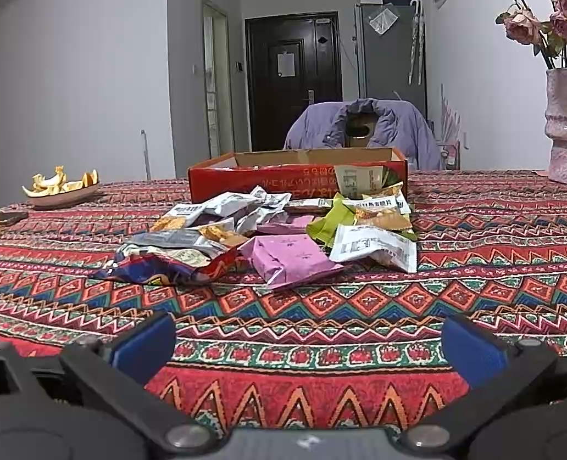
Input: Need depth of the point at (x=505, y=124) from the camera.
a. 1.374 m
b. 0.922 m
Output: a. 1.374 m
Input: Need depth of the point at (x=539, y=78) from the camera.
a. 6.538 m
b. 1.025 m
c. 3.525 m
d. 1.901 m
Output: b. 1.025 m
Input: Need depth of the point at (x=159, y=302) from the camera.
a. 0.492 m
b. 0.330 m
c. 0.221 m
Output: b. 0.330 m
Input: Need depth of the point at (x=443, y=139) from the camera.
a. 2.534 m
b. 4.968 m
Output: a. 2.534 m
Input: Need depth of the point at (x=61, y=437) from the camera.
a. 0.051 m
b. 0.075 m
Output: a. 0.051 m
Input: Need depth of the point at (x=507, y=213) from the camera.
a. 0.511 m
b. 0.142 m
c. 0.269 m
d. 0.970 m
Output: a. 0.511 m
